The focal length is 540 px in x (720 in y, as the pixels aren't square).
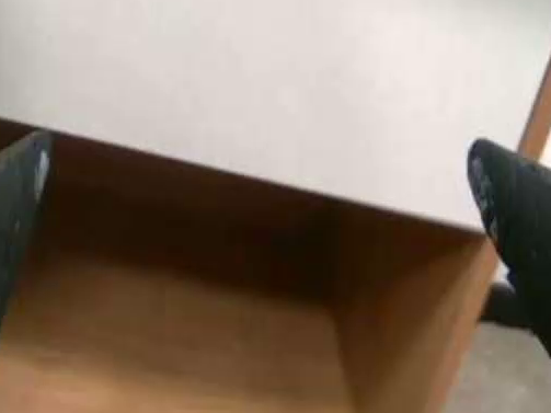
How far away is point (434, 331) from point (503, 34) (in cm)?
16.7

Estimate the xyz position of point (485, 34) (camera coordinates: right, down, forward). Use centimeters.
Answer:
(11.1, -6.9, 29.1)

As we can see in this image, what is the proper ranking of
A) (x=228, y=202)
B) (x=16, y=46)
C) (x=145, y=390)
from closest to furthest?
(x=16, y=46) < (x=145, y=390) < (x=228, y=202)

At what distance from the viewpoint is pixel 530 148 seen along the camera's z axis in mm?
313

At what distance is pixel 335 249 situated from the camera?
638 mm

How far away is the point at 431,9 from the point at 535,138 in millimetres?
84

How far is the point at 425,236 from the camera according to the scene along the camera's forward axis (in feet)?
1.389

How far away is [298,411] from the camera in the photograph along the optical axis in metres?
0.510

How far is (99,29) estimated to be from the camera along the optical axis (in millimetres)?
275

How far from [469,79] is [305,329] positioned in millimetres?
335

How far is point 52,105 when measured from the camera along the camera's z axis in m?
0.288

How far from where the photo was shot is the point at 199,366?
51.4 centimetres

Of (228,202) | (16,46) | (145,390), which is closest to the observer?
(16,46)

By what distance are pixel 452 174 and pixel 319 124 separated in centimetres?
8.2

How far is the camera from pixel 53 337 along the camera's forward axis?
0.487m

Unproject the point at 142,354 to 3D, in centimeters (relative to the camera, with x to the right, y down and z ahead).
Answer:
(-12.7, 10.5, 50.5)

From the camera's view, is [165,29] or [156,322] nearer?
[165,29]

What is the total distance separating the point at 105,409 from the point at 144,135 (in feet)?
0.764

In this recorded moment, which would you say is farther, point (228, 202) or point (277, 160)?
point (228, 202)

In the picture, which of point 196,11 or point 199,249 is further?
point 199,249

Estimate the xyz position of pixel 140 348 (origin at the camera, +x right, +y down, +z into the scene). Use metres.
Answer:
(-0.130, 0.102, 0.508)

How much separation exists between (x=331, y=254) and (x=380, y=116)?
36.1 centimetres

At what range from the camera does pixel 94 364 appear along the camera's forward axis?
481 millimetres
